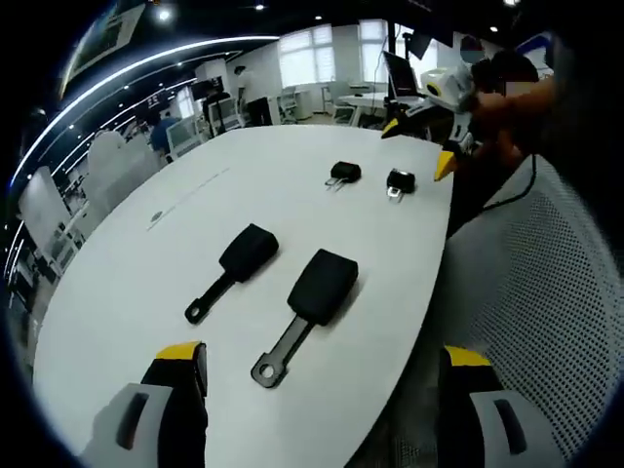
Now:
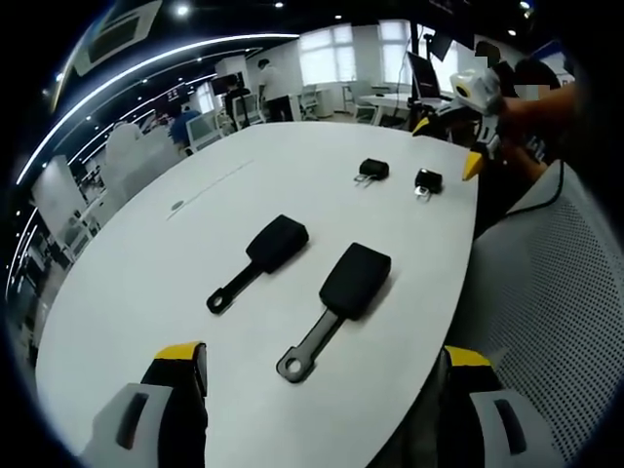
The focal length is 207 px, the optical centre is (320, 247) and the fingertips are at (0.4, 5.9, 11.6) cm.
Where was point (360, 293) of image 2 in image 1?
[328, 299]
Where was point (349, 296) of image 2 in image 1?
[317, 302]
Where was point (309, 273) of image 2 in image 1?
[278, 281]
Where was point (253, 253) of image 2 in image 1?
[226, 264]
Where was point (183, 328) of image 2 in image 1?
[163, 337]
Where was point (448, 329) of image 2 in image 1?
[420, 329]
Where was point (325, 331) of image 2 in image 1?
[295, 336]
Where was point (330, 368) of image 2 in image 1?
[302, 372]
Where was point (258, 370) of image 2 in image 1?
[235, 376]
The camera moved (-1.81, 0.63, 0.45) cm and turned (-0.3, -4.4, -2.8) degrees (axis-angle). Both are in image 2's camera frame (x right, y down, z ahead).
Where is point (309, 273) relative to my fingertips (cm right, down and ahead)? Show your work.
Same point in image 1: (278, 281)
Lens distortion: small
Without the rotation = (278, 281) rotated by (0.3, 4.4, 2.8) degrees = (293, 278)
Disparity in x = 293 − 309 = -16 px
Pixels from centre = 293 − 320 = -27 px
Depth = (focal length × move right − pixels from centre × move ahead) ÷ disparity = (207 × (-1.81) − (-27) × 0.45) ÷ (-16) = (-374.67 − (-12.15)) ÷ (-16) = -362.52 ÷ (-16) = 22.7 cm
Right of the camera = (x − centre x) × depth ÷ focal length = (309 − 320) × 22.7 ÷ 207 = -1.2 cm
Down from the camera = (y − centre y) × depth ÷ focal length = (273 − 247) × 22.7 ÷ 207 = 2.9 cm
Offset = (right, down, depth) − fingertips = (-1.2, 2.9, 22.7) − (0.4, 5.9, 11.6) = (-1.6, -3.0, 11.1) cm
Would the fingertips close on that exact spot? no
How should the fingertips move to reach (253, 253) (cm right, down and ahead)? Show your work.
Same point in image 1: (226, 264)
Lens distortion: small
Without the rotation = (226, 264) rotated by (0.3, 4.4, 2.8) degrees = (244, 258)
Disparity in x = 244 − 253 = -9 px, too small to triangulate
Depth ≈ 24.0 cm
Right of the camera ≈ -8.1 cm
Down from the camera ≈ 0.8 cm
Offset = (right, down, depth) − fingertips = (-8.1, 0.8, 24.0) − (0.4, 5.9, 11.6) = (-8.5, -5.1, 12.4) cm
Would the fingertips close on that exact spot? no
